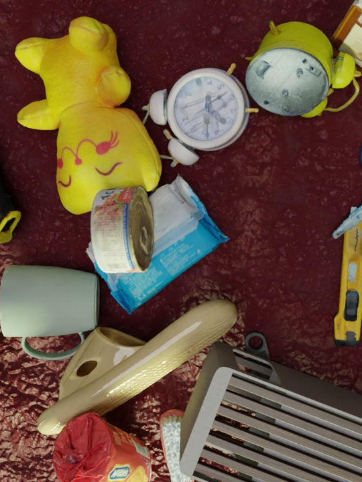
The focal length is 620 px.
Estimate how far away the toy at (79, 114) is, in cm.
65.9
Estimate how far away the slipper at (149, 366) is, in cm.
69.4
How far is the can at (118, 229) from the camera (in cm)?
61.1
